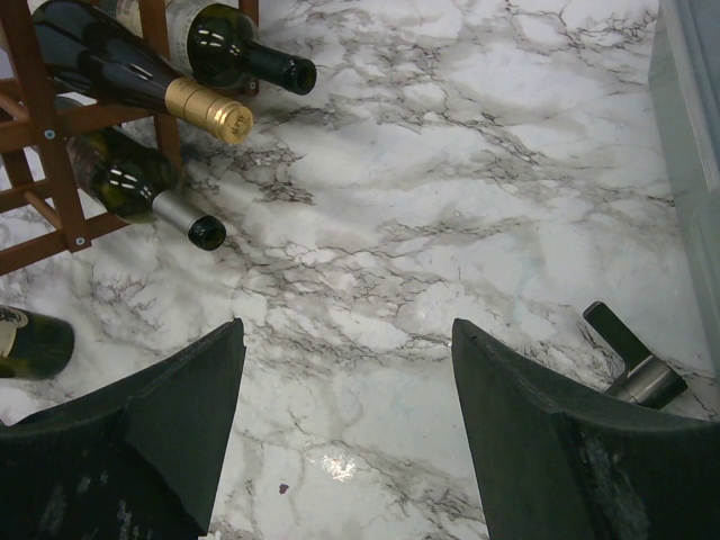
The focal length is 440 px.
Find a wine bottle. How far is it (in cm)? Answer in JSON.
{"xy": [126, 174], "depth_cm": 39.0}
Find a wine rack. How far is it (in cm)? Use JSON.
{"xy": [30, 123], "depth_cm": 34.5}
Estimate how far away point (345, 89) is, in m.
0.46
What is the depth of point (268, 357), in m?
0.41
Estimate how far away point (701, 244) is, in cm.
25.3
